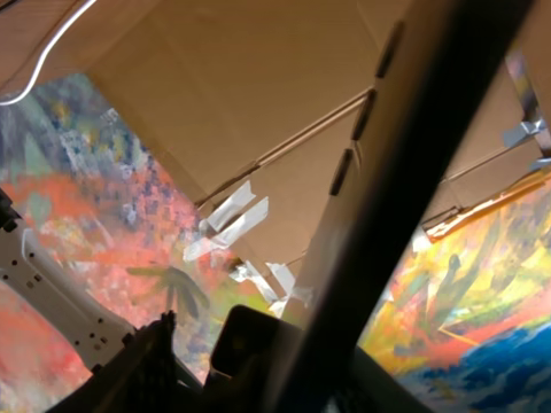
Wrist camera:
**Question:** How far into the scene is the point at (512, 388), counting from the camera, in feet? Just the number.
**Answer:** 4.8

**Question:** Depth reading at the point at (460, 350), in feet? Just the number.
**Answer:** 4.5

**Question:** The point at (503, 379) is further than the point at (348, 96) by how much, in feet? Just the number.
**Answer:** 1.8

